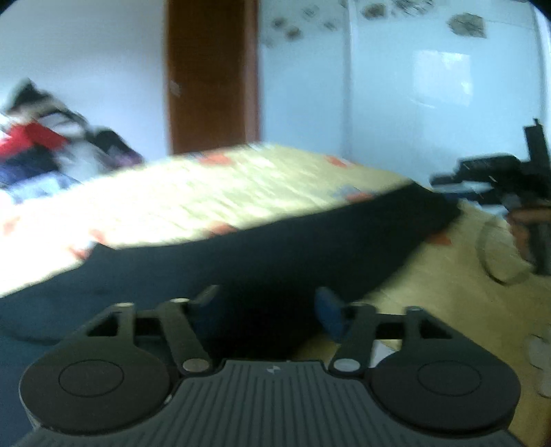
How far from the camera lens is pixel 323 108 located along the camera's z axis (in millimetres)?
1066

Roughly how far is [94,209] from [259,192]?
315mm

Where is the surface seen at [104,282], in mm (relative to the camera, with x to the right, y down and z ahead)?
(-151, 47, 191)

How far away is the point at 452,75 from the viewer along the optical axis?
1.749ft

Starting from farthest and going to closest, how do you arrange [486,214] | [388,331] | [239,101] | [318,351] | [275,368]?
[239,101] > [486,214] > [318,351] > [388,331] > [275,368]

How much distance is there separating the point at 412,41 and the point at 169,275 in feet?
3.13

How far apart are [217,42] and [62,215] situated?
249.8 centimetres

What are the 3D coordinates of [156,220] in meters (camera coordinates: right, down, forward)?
(-0.170, -0.013, 0.347)

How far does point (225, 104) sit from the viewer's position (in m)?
2.39

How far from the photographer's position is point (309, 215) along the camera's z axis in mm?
339

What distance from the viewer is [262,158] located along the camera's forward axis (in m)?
0.63

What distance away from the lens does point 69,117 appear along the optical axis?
1.39 meters

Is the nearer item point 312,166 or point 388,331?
point 388,331

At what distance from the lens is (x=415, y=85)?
25.89 inches

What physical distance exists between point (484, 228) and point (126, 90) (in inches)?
102.43

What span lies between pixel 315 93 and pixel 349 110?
0.779ft

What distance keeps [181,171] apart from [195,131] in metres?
2.04

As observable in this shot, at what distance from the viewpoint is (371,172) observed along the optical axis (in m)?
0.54

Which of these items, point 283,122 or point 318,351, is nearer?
point 318,351

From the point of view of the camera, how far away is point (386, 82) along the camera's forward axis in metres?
0.75

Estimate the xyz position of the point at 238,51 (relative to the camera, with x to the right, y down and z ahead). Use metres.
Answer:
(-0.362, -1.874, 2.189)

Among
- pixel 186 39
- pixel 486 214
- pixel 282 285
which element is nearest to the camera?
pixel 282 285

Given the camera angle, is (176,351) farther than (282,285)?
No
